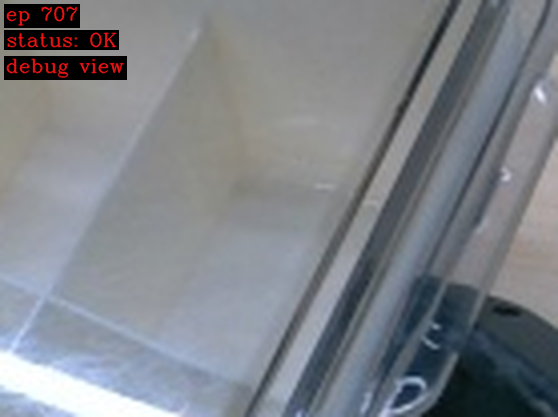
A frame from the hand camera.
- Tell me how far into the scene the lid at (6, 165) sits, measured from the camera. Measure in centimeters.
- roughly 21.3 cm
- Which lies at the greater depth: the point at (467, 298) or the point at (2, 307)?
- the point at (2, 307)
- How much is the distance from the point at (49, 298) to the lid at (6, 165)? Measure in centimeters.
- roughly 8.0 cm
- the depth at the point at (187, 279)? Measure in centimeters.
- roughly 19.7 cm
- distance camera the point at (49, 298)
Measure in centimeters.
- roughly 14.4 cm
